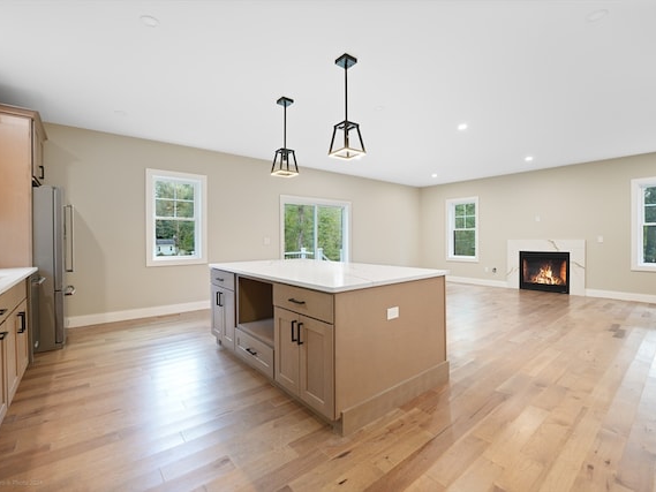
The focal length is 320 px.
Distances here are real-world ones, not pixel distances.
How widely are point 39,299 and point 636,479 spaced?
476 centimetres

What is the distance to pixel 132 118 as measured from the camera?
3.89 meters

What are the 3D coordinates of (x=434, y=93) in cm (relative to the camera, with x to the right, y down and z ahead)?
(111, -159, 334)

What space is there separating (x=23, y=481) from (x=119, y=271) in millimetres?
3428

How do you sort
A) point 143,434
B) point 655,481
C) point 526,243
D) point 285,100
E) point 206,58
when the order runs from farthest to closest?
point 526,243 > point 285,100 > point 206,58 > point 143,434 > point 655,481

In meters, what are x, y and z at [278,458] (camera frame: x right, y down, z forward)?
(-0.26, 1.13, 1.69)

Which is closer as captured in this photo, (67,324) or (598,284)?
(67,324)

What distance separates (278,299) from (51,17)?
2480 millimetres

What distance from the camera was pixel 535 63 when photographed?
276cm

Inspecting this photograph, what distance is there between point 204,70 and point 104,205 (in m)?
2.69

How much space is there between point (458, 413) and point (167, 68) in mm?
3598

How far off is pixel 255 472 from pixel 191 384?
47.5 inches

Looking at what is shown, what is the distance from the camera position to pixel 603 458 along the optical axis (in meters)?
1.68

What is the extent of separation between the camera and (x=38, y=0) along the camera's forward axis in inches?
78.9

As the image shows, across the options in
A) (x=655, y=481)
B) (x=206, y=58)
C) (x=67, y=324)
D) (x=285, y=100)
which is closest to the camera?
(x=655, y=481)

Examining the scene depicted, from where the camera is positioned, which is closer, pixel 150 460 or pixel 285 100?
pixel 150 460

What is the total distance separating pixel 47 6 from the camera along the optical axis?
206 centimetres

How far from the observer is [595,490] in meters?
1.46

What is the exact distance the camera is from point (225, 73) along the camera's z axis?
2.91 meters

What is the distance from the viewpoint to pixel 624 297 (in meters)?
5.88

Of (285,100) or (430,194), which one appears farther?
(430,194)

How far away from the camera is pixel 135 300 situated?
182 inches

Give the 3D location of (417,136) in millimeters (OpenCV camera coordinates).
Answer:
(1335, -1627, 4742)
